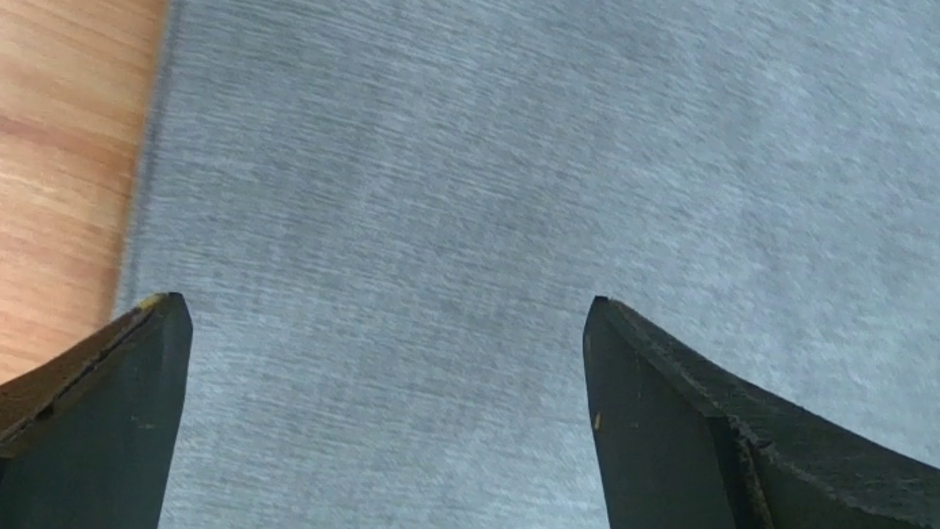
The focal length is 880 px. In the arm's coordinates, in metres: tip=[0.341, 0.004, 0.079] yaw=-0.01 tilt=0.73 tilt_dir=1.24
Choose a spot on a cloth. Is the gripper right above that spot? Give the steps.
Cloth: pixel (652, 79)
Where the gripper would land: (310, 234)
Gap right in the picture: about 0.091 m
Gap up in the picture: about 0.038 m
Picture right, in the arm's axes = (cos(yaw), sin(yaw)) = (cos(-0.01), sin(-0.01)) = (1.000, -0.010)
Picture up, in the arm's axes = (-sin(yaw), cos(yaw)) = (0.010, 1.000)
Move = gap right * picture right + gap up * picture up = 0.091 * (1.000, -0.010) + 0.038 * (0.010, 1.000) = (0.091, 0.037) m
Goal = tip + move = (0.341, 0.004) + (0.091, 0.037) = (0.432, 0.041) m
Length of the move = sqrt(0.091^2 + 0.037^2) = 0.098 m
Lined up (within 0.02 m)? 0.098 >= 0.02, so no
